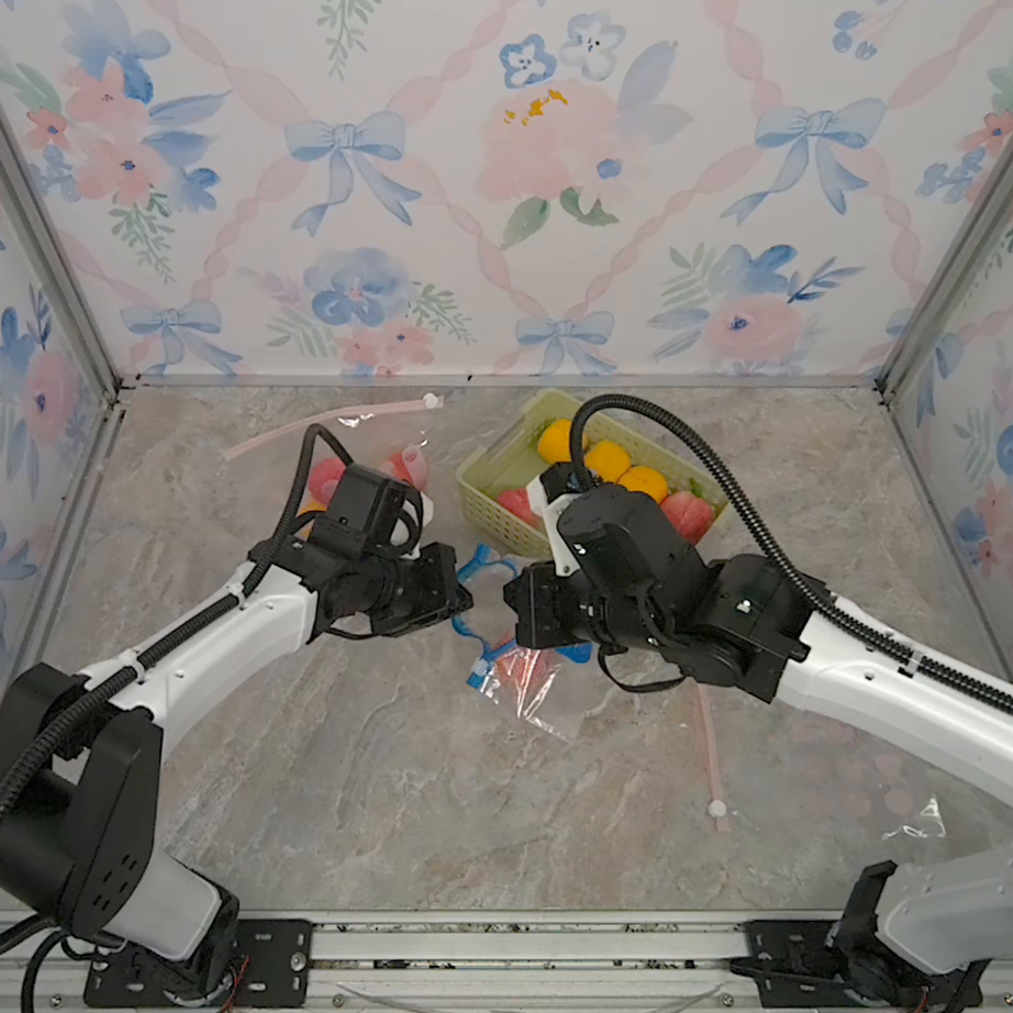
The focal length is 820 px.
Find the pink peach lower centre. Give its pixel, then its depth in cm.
(329, 472), 97.0 cm
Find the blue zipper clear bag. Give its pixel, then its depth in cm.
(531, 683), 76.0 cm
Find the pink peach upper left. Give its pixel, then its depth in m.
(512, 503), 1.007 m
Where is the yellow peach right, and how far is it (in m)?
(644, 480), 1.041 m
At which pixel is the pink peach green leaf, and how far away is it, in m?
(527, 667), 0.756 m
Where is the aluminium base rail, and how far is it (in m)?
(378, 1001), 0.740 m
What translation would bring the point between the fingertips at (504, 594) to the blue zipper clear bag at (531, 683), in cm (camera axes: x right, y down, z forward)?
2.5, 8.4, 1.2
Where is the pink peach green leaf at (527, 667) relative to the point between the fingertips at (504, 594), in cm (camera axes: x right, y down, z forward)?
2.2, 6.8, 0.8
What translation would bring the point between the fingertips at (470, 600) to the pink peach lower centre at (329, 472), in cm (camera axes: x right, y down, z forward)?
-16.5, -13.3, 11.0
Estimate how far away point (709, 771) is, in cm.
86.2
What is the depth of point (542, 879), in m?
0.806
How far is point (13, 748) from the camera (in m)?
0.450
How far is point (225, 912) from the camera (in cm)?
66.8
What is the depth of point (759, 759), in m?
0.877
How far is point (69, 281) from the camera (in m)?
1.102
